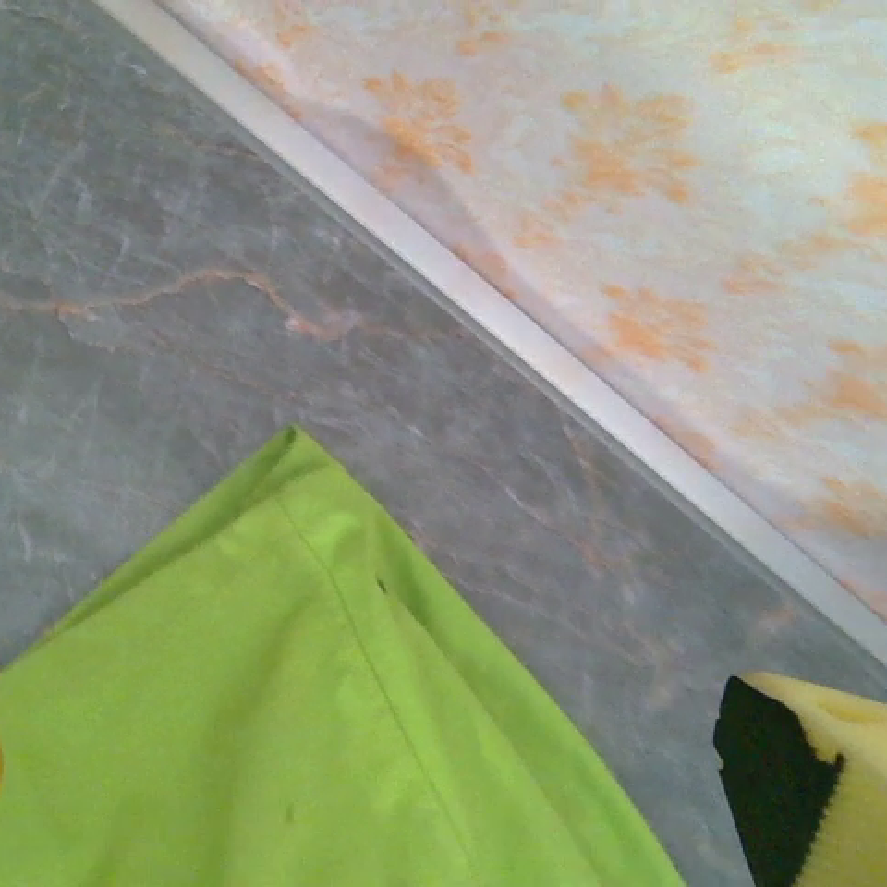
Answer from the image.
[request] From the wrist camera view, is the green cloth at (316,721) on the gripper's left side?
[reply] Yes.
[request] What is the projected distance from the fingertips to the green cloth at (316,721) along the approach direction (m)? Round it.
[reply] 0.14 m.
